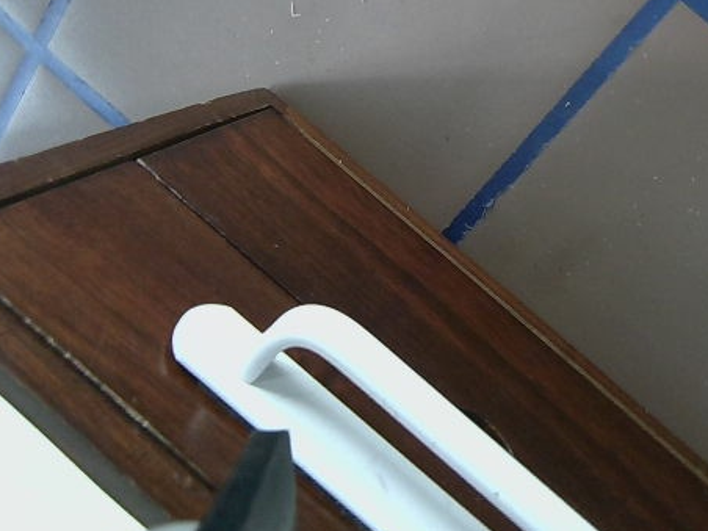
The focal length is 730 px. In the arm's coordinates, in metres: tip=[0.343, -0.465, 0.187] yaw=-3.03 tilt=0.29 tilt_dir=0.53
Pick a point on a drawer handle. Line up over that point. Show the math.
Drawer handle: pixel (237, 359)
Where the gripper would land: (588, 213)
Error right in the picture ≈ -0.085 m
Error up in the picture ≈ -0.004 m
Picture right, in the arm's axes = (cos(yaw), sin(yaw)) = (cos(-3.03), sin(-3.03)) = (-0.994, -0.111)
Picture up, in the arm's axes = (-sin(yaw), cos(yaw)) = (0.111, -0.994)
Move = error right × picture right + error up × picture up = -0.085 × (-0.994, -0.111) + (-0.004) × (0.111, -0.994) = (0.084, 0.013) m
Goal = tip + move = (0.343, -0.465) + (0.084, 0.013) = (0.427, -0.452) m
Length of the move = √(0.084² + 0.013²) = 0.085 m
Already lined up (within 0.02 m)? 0.085 ≥ 0.02, so no
